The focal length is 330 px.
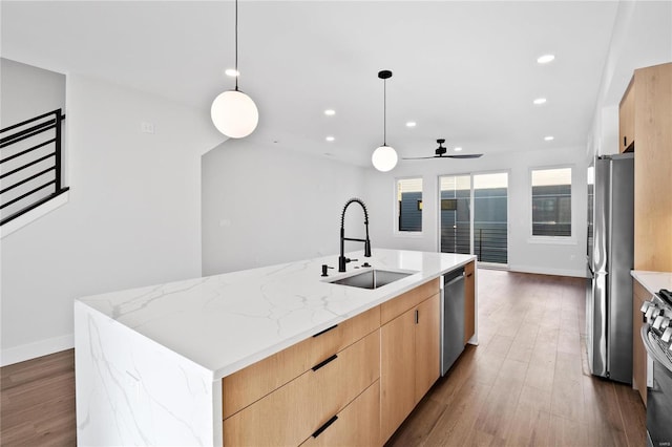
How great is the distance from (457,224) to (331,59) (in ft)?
20.4

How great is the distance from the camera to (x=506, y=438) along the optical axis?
1.85 metres

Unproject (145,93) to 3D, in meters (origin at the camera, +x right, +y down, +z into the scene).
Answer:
(-2.15, -1.46, 3.72)

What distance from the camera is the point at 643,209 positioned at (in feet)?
7.52

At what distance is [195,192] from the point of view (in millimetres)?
4184

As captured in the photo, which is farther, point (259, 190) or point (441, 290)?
point (259, 190)

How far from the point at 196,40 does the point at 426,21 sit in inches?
70.7

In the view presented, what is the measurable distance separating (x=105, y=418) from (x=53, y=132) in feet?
12.4

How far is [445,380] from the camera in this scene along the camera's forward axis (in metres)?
2.51

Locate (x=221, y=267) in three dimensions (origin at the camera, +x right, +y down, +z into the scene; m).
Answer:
(-1.91, 0.72, 5.49)

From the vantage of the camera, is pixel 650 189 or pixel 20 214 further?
pixel 20 214

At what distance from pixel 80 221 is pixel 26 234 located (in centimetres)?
40

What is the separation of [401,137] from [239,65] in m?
3.54

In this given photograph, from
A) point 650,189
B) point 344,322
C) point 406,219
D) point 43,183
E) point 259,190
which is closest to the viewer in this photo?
point 344,322

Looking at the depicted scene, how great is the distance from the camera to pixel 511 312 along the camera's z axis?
420 cm

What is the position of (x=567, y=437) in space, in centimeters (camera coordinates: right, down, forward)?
(130, 120, 185)

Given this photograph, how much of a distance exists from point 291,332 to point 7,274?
3284mm

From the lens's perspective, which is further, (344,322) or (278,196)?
(278,196)

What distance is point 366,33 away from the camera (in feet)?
8.32

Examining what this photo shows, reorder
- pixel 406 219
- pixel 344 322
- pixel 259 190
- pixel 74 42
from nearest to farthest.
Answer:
pixel 344 322 → pixel 74 42 → pixel 259 190 → pixel 406 219

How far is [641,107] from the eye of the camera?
7.89 feet

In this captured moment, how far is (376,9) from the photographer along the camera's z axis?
225cm

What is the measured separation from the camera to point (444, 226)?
841 centimetres
